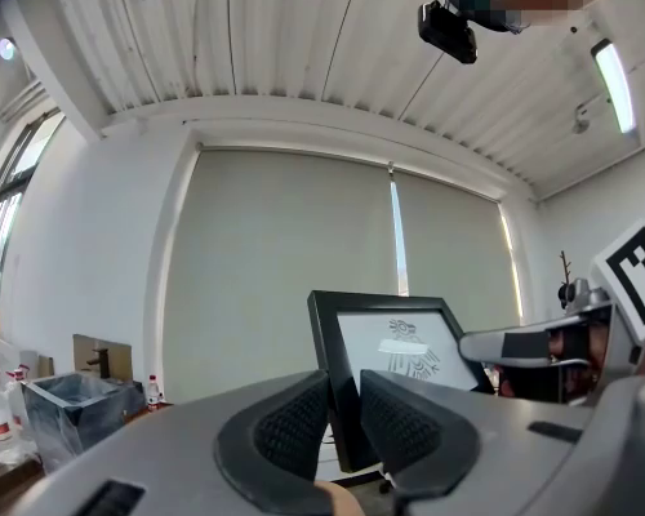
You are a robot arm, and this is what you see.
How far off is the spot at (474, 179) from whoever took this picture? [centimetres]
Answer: ~193 centimetres
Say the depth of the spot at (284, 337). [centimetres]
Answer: ~128 centimetres
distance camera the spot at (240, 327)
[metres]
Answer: ~1.25 metres
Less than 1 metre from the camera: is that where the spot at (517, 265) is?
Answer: nope
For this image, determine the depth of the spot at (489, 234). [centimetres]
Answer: ~192 centimetres
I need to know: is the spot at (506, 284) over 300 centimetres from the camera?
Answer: nope
